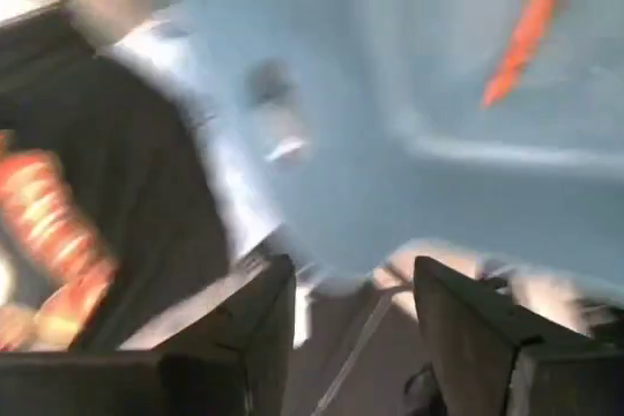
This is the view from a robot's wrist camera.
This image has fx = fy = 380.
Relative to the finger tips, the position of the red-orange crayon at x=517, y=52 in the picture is higher.
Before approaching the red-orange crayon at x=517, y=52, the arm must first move 8.8 centimetres right and 6.3 centimetres up.
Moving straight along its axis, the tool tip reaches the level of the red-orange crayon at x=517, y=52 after 11.3 centimetres.
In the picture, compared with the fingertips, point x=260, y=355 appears lower.
